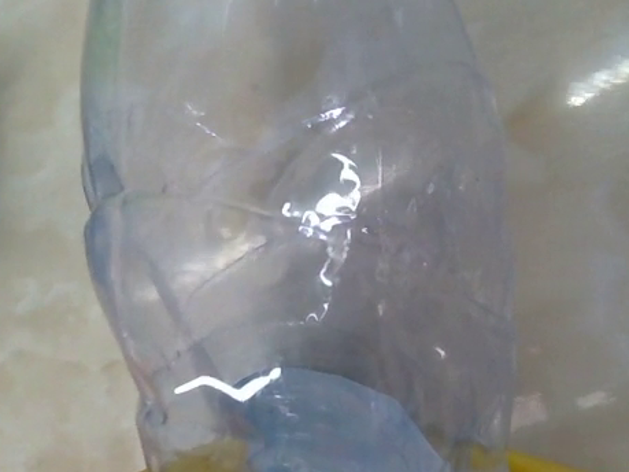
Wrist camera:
Measured from the camera, the spot at pixel column 299, row 10 is 11.5 centimeters away.
Looking at the spot at pixel column 488, row 0 and the spot at pixel column 21, row 251, the camera sits closer to the spot at pixel column 488, row 0.
From the lens, the spot at pixel column 403, row 17 is about 10.9 centimeters away.
The spot at pixel column 547, row 398 sits 11.8 centimeters from the camera.
The range from the camera to the spot at pixel column 270, row 70 is 12.0 centimeters.
The real-world distance between the spot at pixel column 403, row 17 and the spot at pixel column 270, row 70 is approximately 3.1 centimeters.
